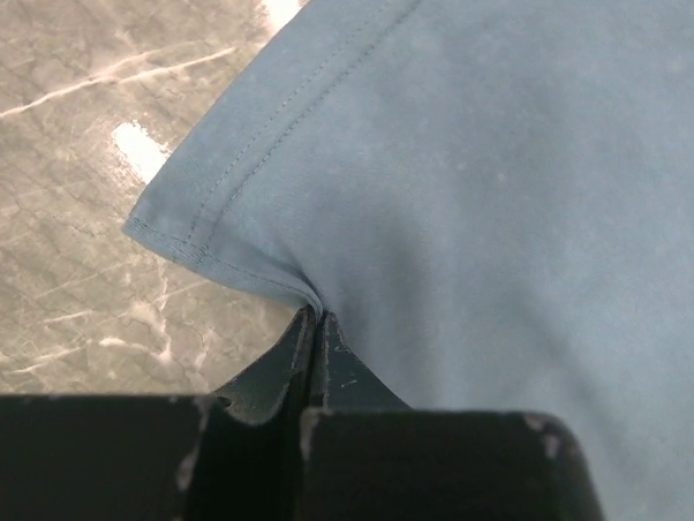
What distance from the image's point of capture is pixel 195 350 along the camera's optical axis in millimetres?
155

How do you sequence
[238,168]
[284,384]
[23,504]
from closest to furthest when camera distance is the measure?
[23,504]
[284,384]
[238,168]

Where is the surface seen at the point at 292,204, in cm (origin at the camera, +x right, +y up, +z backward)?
(-1.7, 1.8, -14.4)

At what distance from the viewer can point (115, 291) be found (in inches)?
5.85

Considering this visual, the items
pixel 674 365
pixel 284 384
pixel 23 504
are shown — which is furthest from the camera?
pixel 674 365

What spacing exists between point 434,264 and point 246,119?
76 mm

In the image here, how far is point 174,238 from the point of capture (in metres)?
0.144

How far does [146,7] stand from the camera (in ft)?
0.432

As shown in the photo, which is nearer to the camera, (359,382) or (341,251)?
(359,382)

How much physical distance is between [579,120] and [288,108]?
9.2cm

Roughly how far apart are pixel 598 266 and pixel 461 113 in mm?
71

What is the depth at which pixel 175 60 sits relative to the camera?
0.135m

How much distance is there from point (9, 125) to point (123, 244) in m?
0.049

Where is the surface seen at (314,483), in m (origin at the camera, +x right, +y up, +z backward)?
(-0.002, -0.015, -0.030)

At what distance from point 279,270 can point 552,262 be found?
9.2 cm

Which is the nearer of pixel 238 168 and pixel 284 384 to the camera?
pixel 284 384

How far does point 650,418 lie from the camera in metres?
0.169

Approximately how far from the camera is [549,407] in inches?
6.52

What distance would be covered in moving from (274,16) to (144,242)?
3.18 inches

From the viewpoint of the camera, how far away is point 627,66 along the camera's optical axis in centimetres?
14.2

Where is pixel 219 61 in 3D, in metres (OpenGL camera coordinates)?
(-0.039, 0.060, -0.136)

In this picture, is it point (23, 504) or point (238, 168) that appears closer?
point (23, 504)

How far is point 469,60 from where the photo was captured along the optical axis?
0.455ft
